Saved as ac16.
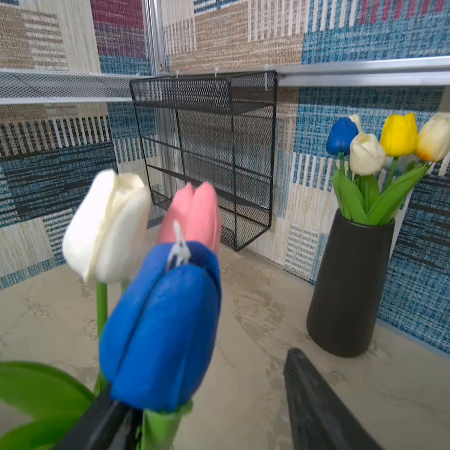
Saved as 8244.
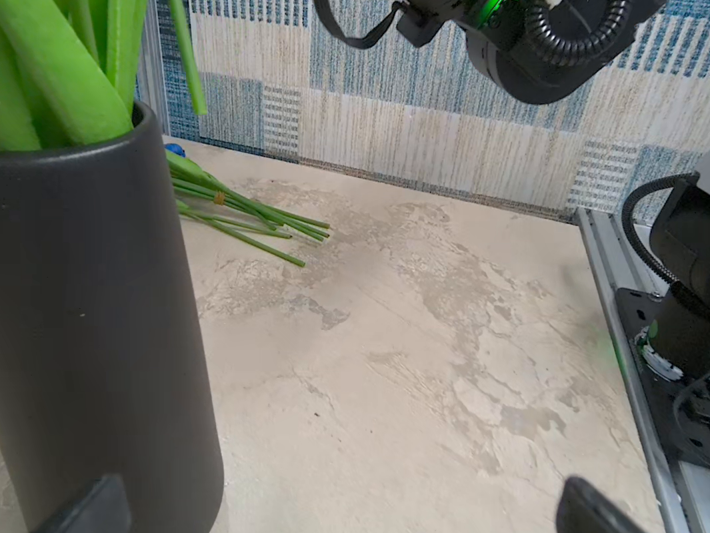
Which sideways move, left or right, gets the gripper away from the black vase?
right
